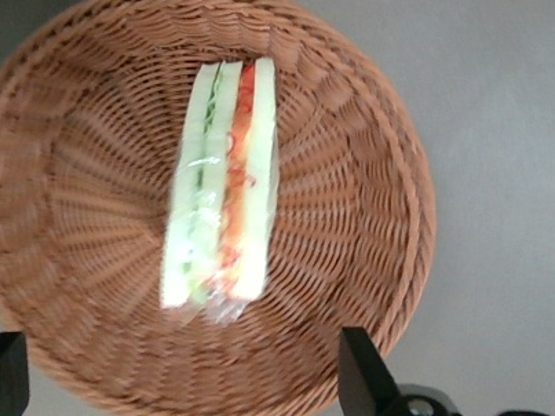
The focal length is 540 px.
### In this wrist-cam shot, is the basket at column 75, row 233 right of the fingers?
Nope

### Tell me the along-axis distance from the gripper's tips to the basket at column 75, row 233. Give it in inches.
8.3 in

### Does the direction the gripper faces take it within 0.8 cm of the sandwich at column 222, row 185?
Nope

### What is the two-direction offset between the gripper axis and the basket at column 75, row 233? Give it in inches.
4.6 in to the left, 1.5 in down

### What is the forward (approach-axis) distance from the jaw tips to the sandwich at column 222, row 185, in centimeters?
11.4 cm

